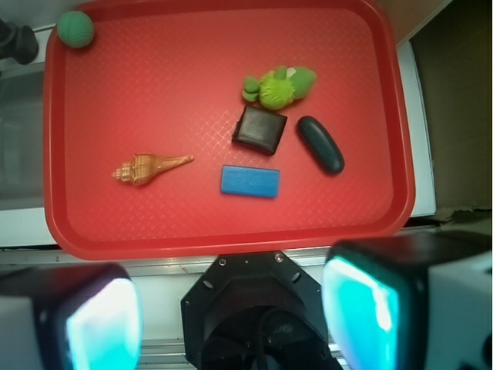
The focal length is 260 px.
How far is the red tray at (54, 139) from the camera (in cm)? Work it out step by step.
True size: about 40.4 cm
Opposite edges: (43, 130), (407, 130)
Apparent size = 407 - 43 = 364 px
Distance from the camera = focal length * true size / apparent size = 260 * 40.4 / 364 = 28.9 cm
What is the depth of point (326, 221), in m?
0.28
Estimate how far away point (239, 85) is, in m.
0.28
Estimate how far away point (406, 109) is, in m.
0.29
